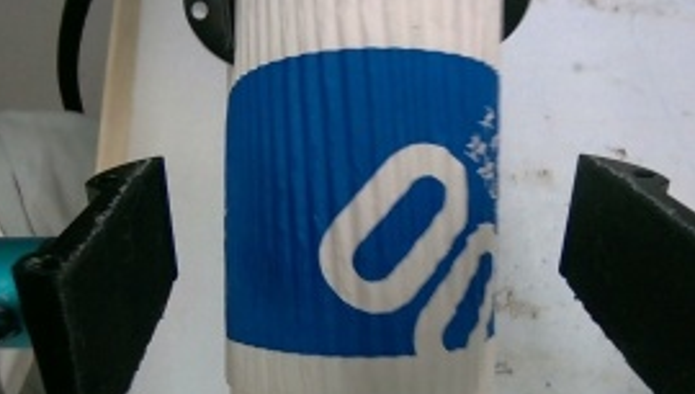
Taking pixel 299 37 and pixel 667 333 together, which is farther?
pixel 299 37

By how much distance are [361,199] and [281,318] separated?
0.03 m

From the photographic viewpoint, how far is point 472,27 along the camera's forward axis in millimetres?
113

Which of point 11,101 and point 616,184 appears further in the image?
point 11,101

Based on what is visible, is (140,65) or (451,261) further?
(140,65)

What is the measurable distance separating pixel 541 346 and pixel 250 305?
0.589ft

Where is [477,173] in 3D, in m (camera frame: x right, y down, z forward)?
(0.025, -0.004, 0.110)

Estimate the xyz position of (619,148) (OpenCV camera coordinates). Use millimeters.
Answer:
(148, -27, 314)

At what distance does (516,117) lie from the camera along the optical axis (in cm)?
31.3

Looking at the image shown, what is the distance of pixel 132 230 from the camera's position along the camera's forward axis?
0.09 m

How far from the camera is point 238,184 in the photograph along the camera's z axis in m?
0.11

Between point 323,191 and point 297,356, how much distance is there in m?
0.03

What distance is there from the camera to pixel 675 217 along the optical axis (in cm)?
8.4

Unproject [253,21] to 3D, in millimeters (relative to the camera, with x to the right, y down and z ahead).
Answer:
(-19, -36, 115)

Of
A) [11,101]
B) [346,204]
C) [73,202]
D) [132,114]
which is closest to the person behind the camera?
[346,204]

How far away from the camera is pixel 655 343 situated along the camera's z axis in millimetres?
86

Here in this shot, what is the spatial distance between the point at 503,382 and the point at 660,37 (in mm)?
256

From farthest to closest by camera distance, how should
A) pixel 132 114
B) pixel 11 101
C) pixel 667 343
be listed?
pixel 11 101, pixel 132 114, pixel 667 343

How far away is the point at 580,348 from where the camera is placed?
0.824 feet

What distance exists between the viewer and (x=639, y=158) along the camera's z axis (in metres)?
0.31

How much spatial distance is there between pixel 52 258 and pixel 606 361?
245mm

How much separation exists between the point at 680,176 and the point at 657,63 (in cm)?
8.2

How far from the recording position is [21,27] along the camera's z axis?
3.644ft
